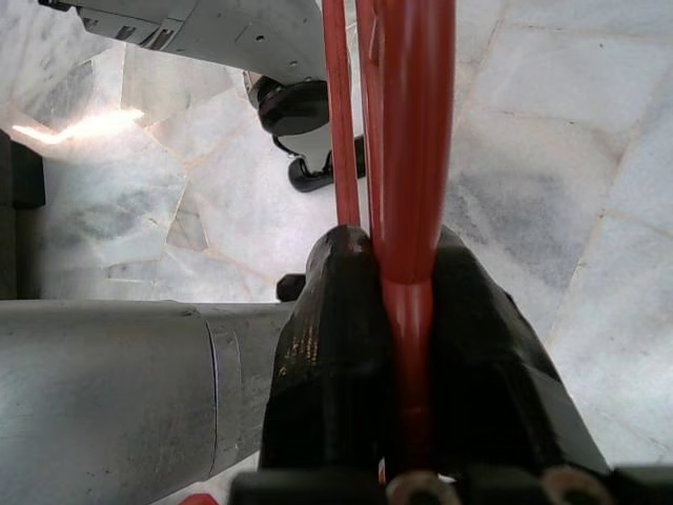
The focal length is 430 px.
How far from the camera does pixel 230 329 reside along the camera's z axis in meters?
0.208

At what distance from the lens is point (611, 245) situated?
25.13 inches

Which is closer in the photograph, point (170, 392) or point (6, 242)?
point (170, 392)

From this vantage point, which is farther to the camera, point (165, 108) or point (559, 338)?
point (165, 108)

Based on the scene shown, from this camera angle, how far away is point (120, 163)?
3.030 ft

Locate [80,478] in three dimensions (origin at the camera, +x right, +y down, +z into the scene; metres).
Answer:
(-0.085, 0.077, 0.139)

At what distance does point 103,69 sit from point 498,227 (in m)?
0.921

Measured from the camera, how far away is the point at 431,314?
63 mm

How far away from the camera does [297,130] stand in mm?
442

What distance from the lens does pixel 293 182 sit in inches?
30.01

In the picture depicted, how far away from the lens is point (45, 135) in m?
0.990

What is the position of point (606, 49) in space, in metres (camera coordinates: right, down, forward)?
(0.423, -0.309, 0.665)

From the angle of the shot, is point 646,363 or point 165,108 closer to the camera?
point 646,363

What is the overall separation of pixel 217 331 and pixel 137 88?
2.980 feet

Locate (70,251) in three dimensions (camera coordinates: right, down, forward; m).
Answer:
(-0.600, 0.013, 0.942)

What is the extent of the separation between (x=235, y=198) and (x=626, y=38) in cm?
71.3

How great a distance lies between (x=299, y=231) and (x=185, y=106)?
1.241 feet

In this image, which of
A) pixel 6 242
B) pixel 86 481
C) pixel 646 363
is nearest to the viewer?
pixel 86 481

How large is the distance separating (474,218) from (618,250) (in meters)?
0.215

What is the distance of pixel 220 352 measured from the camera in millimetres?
195

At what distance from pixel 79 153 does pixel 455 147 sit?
828mm

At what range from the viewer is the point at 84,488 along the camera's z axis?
0.139 m

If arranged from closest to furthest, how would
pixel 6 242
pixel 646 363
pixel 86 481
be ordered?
pixel 86 481, pixel 646 363, pixel 6 242
